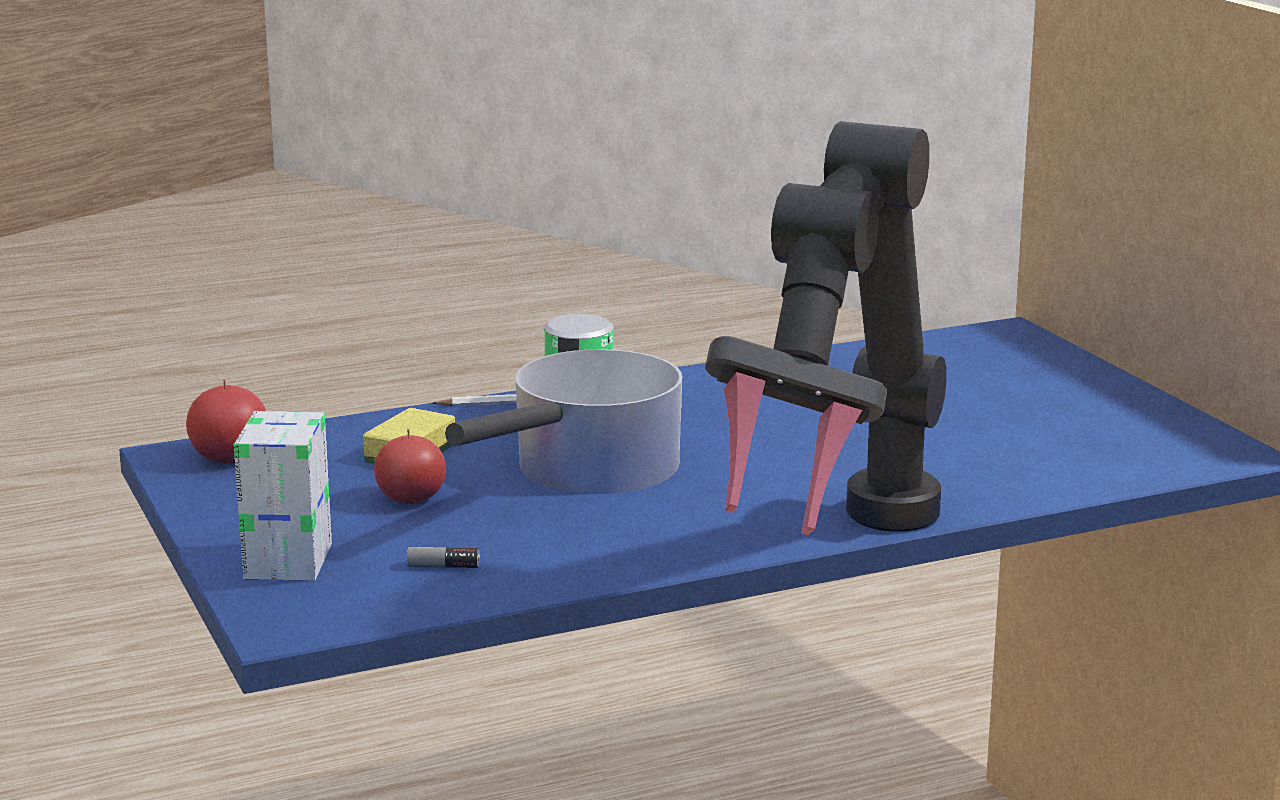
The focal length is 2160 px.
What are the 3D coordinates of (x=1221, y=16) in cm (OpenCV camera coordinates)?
(60.5, -39.9, 225.3)

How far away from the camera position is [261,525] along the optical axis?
1.95 meters

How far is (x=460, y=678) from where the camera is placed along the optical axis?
3.20 m

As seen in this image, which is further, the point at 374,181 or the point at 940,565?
the point at 374,181

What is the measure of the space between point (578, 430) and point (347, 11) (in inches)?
148.38

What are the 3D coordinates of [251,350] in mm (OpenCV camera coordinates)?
(-825, -105, 4594)

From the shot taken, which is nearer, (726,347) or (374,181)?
(726,347)

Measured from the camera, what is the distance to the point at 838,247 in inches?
72.21

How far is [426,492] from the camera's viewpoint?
6.932ft

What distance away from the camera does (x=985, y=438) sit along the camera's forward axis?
229.9 cm

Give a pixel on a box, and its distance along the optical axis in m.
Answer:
(283, 495), 1.938 m

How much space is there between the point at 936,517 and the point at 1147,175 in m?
0.56

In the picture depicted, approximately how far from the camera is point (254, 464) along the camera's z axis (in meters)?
1.93

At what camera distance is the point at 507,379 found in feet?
14.51

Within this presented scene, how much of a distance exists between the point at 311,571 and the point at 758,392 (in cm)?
46.6

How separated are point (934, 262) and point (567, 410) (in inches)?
105.56

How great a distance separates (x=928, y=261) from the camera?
4.71 meters

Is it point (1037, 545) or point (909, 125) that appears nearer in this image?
point (1037, 545)
